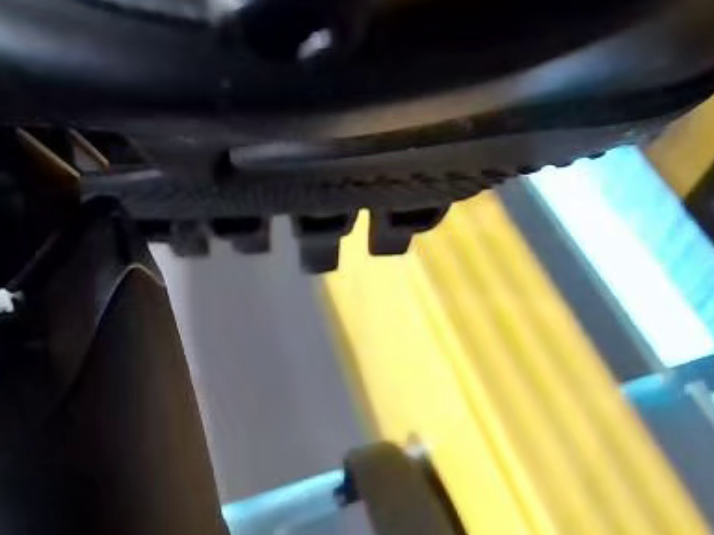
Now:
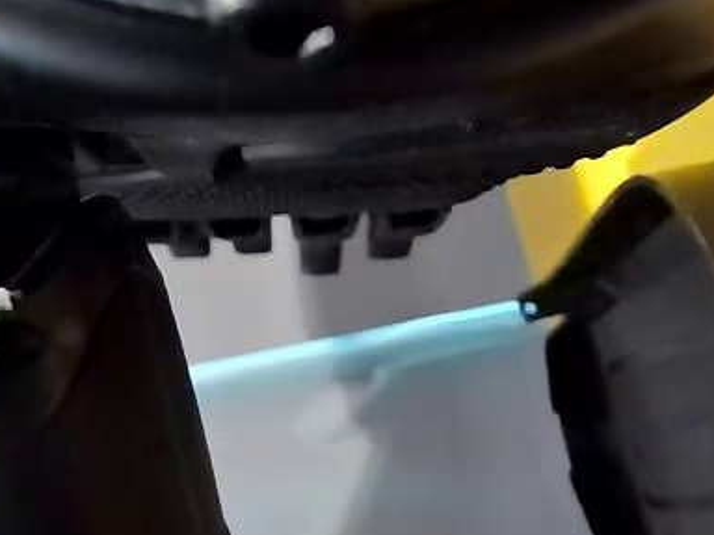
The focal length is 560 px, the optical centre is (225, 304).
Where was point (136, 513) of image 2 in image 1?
on the gripper
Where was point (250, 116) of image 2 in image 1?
on the gripper
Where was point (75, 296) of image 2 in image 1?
on the gripper
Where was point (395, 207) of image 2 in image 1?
on the gripper
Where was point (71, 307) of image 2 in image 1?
on the gripper
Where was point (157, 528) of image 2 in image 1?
on the gripper
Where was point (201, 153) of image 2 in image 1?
on the gripper
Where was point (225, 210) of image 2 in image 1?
on the gripper
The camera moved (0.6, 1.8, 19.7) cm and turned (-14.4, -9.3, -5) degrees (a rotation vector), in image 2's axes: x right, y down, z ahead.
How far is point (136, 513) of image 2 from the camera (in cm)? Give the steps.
In image 1: it moves with the camera, so can't triangulate
Depth by eye ~ 6.6 cm
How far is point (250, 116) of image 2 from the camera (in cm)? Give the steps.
In image 1: it moves with the camera, so can't triangulate
Depth by eye ~ 6.1 cm
